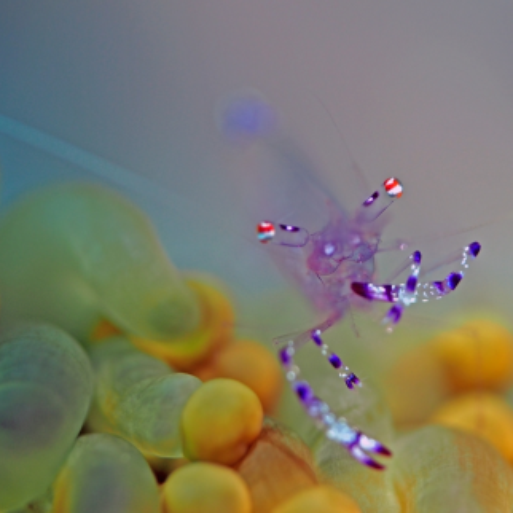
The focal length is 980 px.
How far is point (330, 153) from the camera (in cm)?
4.5
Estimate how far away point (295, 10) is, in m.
0.044
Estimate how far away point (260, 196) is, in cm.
4.4
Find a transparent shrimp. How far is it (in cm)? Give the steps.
Pixel: (346, 289)
Opposite edges: (333, 438), (391, 177)
Apparent span = √((391 - 333)² + (438 - 177)²) = 267 px
Real span ≈ 1.2 cm
Depth = focal length × real span / apparent span = 980 × 1.2 / 267 = 4.4 cm
